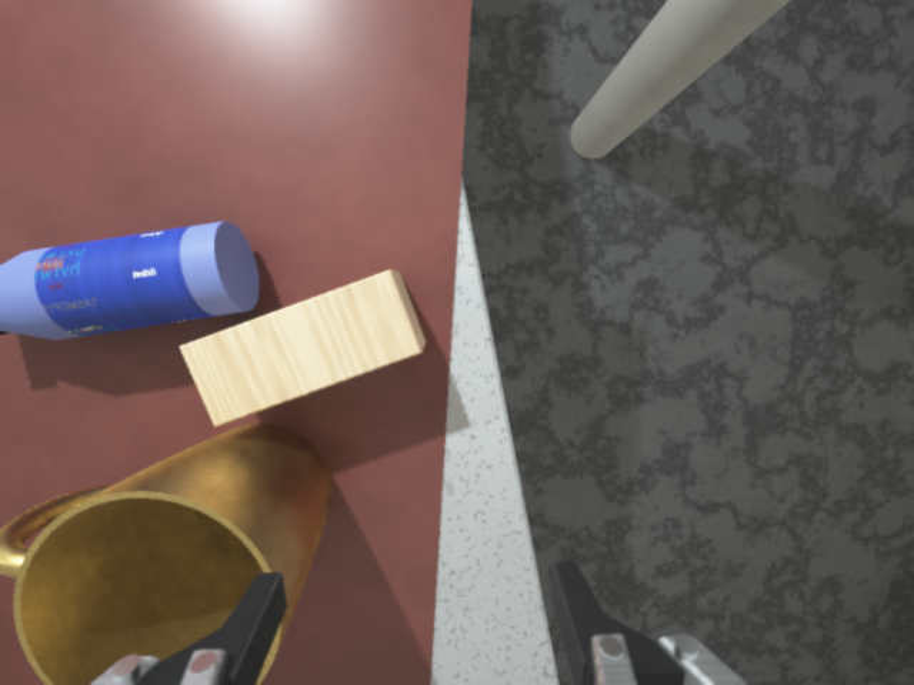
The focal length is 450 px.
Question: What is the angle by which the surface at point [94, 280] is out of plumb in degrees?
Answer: 87

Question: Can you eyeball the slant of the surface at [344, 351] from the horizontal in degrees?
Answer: 0

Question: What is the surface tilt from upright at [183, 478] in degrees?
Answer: 2

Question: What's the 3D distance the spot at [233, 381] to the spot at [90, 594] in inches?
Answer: 4

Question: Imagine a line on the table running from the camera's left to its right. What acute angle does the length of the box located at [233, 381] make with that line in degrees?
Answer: 20

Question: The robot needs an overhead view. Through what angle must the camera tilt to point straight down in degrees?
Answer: 7

